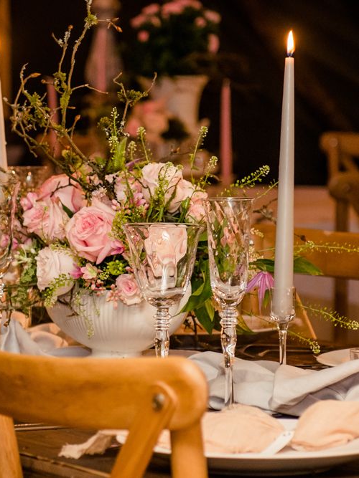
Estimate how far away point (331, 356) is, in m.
2.371
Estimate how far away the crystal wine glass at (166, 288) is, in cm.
210.3
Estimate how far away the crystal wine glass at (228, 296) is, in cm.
211.0
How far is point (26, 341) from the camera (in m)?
2.338
